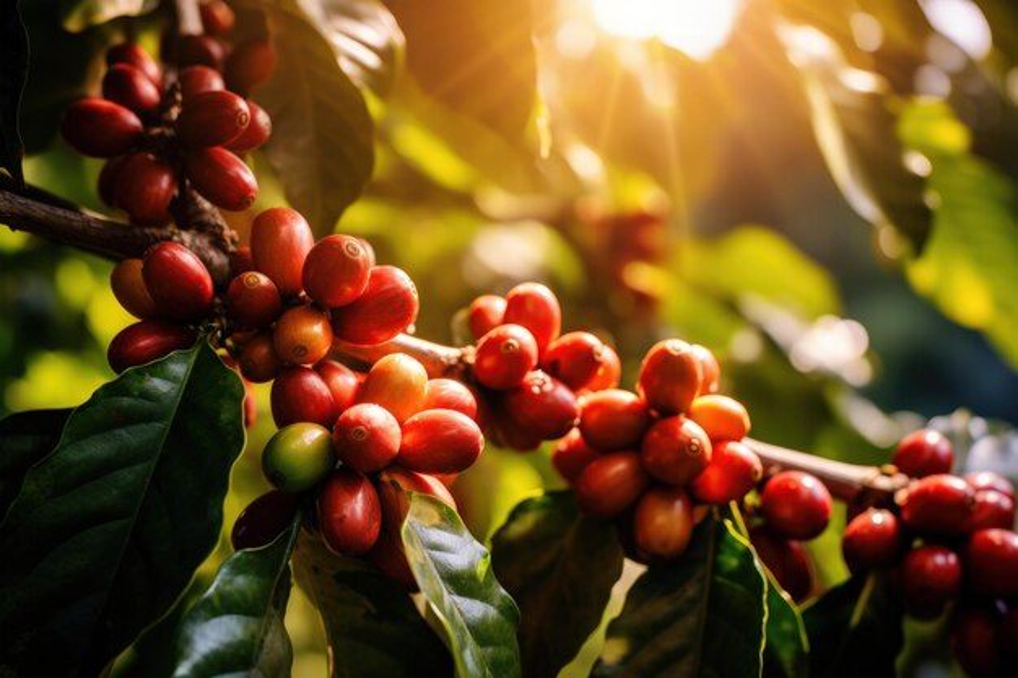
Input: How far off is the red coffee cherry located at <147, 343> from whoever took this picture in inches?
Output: 9.5 in
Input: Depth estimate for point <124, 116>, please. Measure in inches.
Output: 10.5 in
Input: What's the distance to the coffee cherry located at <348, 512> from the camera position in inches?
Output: 9.0 in
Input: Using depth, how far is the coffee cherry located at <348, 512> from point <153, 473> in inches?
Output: 1.4 in
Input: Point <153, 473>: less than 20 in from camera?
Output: yes
